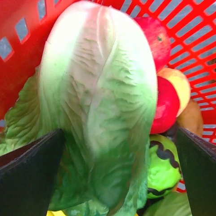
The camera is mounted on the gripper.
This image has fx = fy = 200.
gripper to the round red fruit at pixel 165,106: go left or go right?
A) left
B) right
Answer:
B
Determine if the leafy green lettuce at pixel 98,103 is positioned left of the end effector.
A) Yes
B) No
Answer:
A
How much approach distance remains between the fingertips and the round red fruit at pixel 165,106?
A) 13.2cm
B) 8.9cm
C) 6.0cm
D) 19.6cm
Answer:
C
